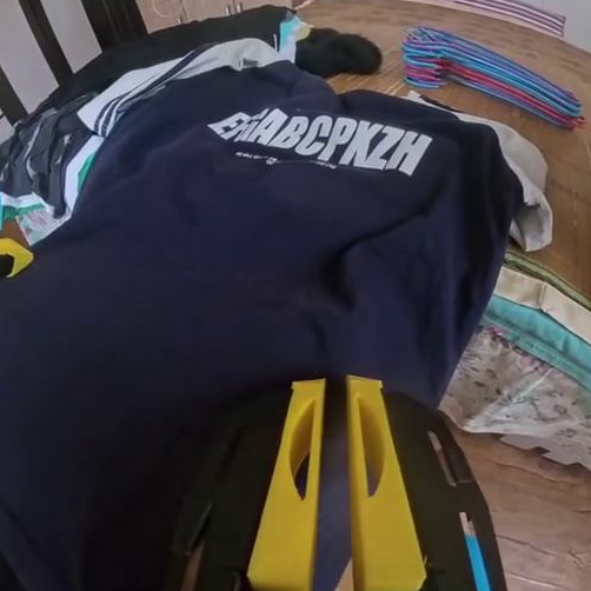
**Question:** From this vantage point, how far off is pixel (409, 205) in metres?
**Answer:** 0.364

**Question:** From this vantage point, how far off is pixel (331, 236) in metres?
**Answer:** 0.363

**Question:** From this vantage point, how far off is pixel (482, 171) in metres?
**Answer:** 0.345

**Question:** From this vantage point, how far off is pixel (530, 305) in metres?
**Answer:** 0.300

